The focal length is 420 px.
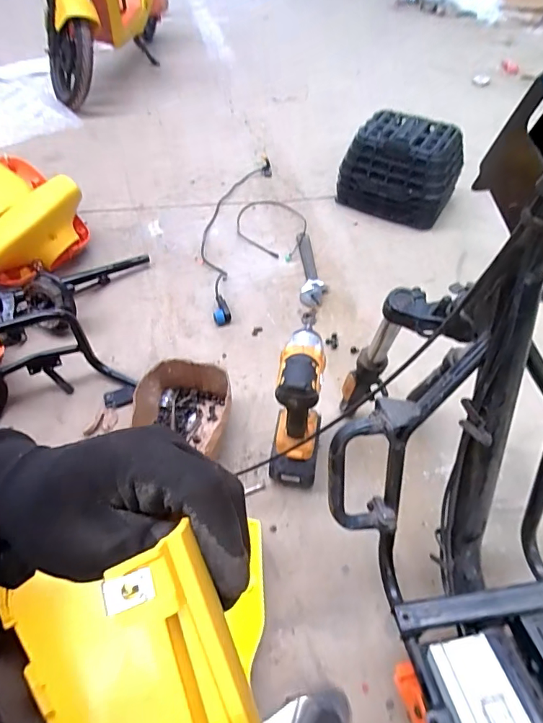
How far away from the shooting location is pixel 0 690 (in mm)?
540

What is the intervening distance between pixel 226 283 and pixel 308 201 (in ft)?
1.570

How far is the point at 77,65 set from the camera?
162.2 cm

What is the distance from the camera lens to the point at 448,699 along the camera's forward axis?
0.475 metres

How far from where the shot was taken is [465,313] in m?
0.464

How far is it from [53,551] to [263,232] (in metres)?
1.094

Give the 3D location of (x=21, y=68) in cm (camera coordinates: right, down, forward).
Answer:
(-117.9, -139.0, 185.5)

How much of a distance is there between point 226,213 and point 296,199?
0.769 feet

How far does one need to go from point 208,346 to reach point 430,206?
0.745 metres

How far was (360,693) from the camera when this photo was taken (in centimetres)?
58.0

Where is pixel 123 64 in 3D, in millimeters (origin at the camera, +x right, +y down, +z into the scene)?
(-823, -1665, 2210)

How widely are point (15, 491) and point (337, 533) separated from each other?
22.77 inches

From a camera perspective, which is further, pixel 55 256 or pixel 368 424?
pixel 55 256

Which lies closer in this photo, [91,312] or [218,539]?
[218,539]

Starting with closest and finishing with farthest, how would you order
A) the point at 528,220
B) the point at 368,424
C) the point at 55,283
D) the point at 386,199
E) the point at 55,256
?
the point at 528,220 < the point at 368,424 < the point at 55,283 < the point at 55,256 < the point at 386,199

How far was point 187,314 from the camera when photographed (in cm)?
99.5

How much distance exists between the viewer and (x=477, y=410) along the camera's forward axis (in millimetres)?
467

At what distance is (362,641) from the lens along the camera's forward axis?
60.0cm

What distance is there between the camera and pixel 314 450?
2.288ft

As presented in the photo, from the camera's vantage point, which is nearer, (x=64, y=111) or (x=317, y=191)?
(x=317, y=191)

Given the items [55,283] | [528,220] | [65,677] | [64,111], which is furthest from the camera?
[64,111]

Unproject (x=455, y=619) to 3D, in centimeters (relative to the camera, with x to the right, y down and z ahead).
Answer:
(21.3, 29.6, 52.4)

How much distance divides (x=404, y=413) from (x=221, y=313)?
0.585 m
